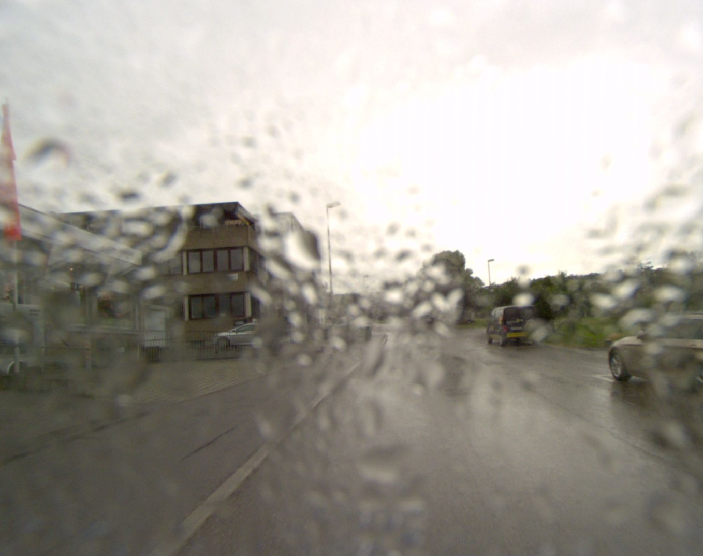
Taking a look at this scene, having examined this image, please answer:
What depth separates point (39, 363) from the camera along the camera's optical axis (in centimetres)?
1504

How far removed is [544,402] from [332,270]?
1760 centimetres

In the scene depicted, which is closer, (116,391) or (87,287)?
(116,391)

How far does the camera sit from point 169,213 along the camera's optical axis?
118 ft

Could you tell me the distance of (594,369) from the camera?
1225 cm

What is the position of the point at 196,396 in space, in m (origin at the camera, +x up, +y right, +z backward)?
(-2.86, -3.68, -11.38)

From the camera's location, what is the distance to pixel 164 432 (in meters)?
7.59

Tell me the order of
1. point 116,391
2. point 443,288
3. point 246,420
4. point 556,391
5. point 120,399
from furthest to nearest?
1. point 443,288
2. point 116,391
3. point 120,399
4. point 556,391
5. point 246,420

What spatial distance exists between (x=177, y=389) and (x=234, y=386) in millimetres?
1414

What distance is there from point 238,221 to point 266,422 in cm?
2815

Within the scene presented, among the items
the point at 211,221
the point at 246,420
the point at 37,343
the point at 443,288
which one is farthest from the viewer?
the point at 443,288

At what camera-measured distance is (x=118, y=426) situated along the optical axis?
8.13 m

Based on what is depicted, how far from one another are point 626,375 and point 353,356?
42.1 feet

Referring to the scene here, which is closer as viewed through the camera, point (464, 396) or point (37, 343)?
point (464, 396)

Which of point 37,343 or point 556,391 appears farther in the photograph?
point 37,343

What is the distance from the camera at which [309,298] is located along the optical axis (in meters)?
43.7

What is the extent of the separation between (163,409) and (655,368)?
9.58 metres

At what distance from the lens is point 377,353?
22.5 metres

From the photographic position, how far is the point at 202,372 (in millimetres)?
16807

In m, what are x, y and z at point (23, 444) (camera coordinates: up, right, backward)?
(-2.43, -4.72, -6.97)

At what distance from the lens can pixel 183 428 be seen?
304 inches

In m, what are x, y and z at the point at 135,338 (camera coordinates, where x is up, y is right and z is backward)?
(-3.17, -11.03, -24.89)

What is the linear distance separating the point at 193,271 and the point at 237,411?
2831 centimetres
